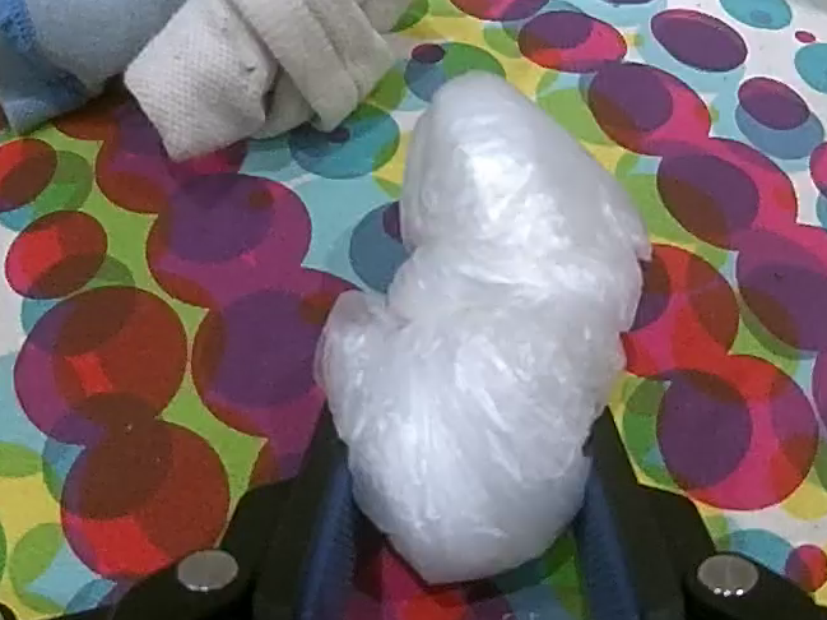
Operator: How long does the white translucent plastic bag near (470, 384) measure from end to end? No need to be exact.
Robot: 3 inches, roughly.
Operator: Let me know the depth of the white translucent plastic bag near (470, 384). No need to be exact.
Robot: It's roughly 4 inches from the lens.
